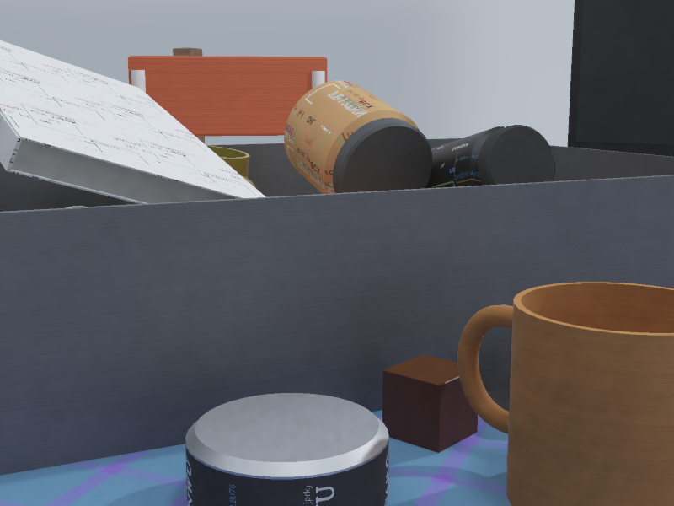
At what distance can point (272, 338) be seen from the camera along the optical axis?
448 millimetres

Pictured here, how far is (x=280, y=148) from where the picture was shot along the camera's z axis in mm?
854

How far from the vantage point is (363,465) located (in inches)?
13.50

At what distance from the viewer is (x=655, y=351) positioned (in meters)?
0.321

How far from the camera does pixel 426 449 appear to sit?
1.416 ft

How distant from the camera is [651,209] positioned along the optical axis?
542 mm

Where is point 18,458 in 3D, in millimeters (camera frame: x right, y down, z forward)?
(-146, 94, 404)

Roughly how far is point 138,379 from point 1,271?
8.1 cm

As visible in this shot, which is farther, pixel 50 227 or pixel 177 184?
pixel 177 184

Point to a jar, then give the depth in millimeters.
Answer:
(355, 142), 648 millimeters

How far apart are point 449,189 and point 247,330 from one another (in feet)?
0.438

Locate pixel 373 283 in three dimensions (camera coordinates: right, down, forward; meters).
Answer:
(0.019, 0.016, 0.467)

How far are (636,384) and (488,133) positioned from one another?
34.5 centimetres

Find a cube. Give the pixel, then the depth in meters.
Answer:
[426, 404], 0.427 meters

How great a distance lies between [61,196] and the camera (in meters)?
0.775

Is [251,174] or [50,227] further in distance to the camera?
[251,174]

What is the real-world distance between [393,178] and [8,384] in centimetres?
35.7

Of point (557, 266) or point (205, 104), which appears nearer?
point (557, 266)

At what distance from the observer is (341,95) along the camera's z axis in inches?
27.41
